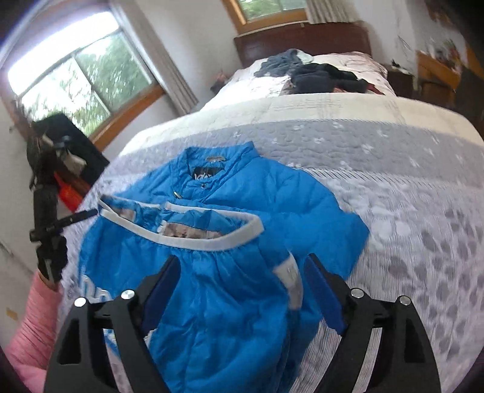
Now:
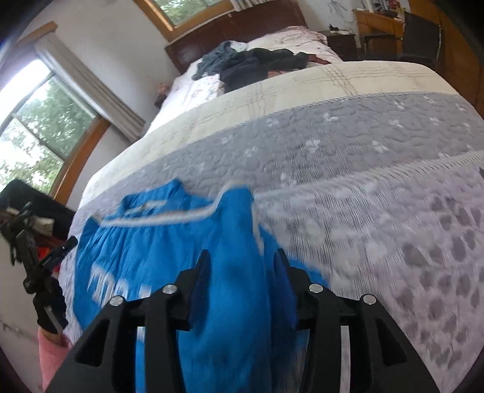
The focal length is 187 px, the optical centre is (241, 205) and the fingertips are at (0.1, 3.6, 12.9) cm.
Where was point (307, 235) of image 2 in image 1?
[355, 204]
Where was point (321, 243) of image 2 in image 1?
[365, 212]
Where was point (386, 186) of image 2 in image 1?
[415, 189]
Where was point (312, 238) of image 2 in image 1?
[359, 207]
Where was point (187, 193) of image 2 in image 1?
[258, 155]
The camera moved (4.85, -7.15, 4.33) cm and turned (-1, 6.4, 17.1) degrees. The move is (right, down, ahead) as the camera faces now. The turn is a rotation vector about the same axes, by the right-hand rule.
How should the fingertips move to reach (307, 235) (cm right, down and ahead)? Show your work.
Same point in image 1: (355, 204)
Lens distortion: too large to triangulate
Depth by eye ~ 17.2 cm
Right of the camera ~ 6.4 cm
Down from the camera ~ 2.9 cm
Offset = (right, down, depth) - fingertips = (6.4, 2.9, 17.2) - (0.1, 3.6, 12.9) = (6.3, -0.7, 4.3) cm
Would the fingertips close on that exact spot? no
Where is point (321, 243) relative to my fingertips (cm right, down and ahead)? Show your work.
Same point in image 1: (365, 212)
Lens distortion: too large to triangulate
Depth by eye ~ 16.2 cm
Right of the camera ~ 7.5 cm
Down from the camera ~ 3.6 cm
Offset = (right, down, depth) - fingertips = (7.5, 3.6, 16.2) - (0.1, 3.6, 12.9) = (7.4, 0.0, 3.3) cm
Would the fingertips close on that exact spot? no
